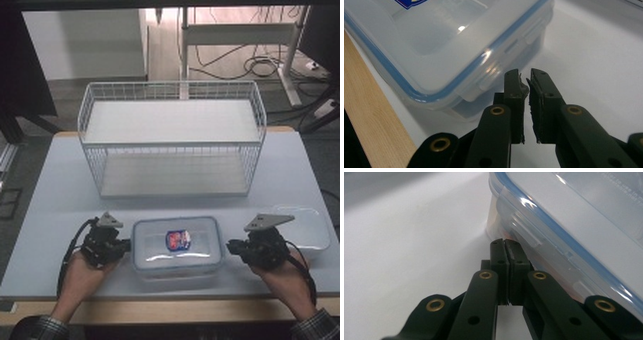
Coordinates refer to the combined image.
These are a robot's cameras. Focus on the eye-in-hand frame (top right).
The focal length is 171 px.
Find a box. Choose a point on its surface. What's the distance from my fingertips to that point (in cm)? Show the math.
Where the fingertips would meet: pixel (523, 83), depth ≈ 11.2 cm
Box: pixel (441, 30), depth ≈ 11.4 cm
Forward = object depth - fingertip depth = 11.4 - 11.2 = 0.2 cm
Right of the fingertips ≈ -5.5 cm
Down from the fingertips ≈ -3.6 cm
Straight-line distance = √(forward² + right² + down²) = √(0.2² + (-5.5)² + (-3.6)²) = 6.6 cm
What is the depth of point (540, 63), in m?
0.17
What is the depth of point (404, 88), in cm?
10.0
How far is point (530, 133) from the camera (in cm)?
14.2
